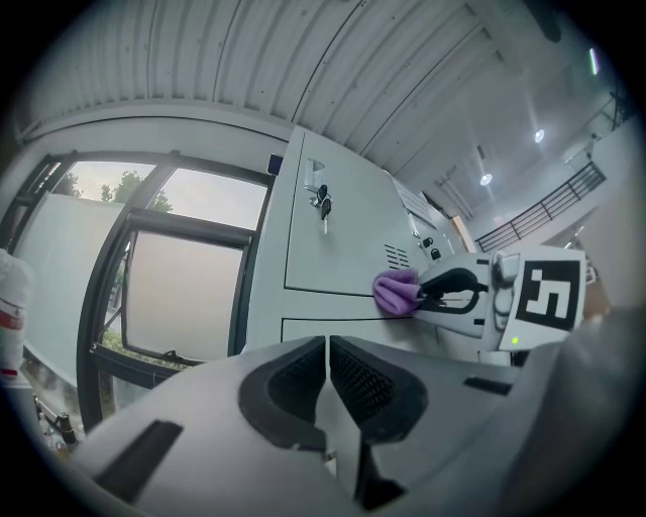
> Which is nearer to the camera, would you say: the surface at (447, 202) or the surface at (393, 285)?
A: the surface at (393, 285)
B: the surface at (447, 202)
A: the surface at (393, 285)
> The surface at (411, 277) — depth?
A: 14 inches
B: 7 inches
B: 7 inches
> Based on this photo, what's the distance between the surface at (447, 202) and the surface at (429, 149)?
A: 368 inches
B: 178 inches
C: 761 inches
B: 178 inches
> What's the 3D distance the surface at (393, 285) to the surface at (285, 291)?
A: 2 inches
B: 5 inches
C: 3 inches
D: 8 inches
B: 5 inches
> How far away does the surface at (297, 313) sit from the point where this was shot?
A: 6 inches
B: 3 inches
A: 6 inches
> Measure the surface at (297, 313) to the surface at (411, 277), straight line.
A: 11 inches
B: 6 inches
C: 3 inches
B: 6 inches
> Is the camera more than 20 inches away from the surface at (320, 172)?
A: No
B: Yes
A: No
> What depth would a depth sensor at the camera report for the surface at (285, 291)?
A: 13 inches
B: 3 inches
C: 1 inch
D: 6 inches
D: 6 inches
